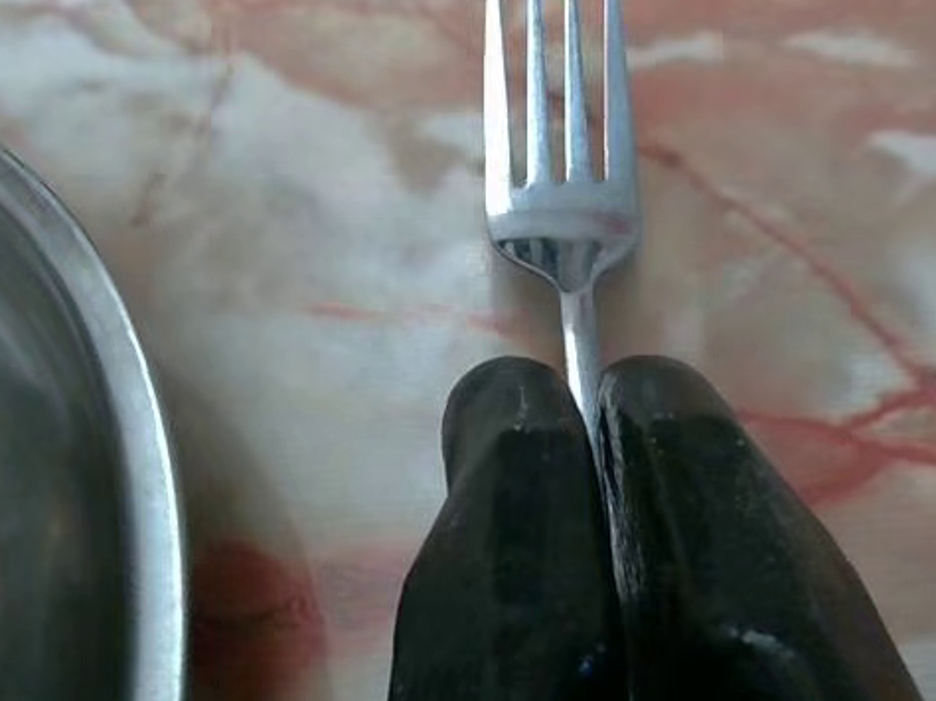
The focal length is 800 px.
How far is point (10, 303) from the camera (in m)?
0.12
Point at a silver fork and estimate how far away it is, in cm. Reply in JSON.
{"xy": [569, 226], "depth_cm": 13.3}
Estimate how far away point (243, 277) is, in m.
0.14
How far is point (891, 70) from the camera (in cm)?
15.1
